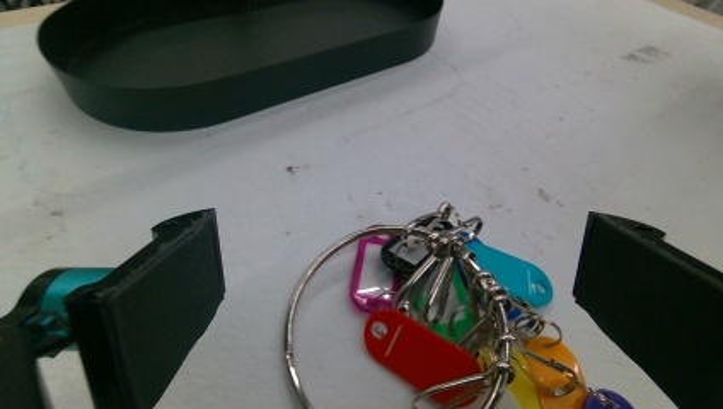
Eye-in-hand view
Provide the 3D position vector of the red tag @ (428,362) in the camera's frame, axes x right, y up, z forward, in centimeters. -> [2.5, -5.9, 13.7]
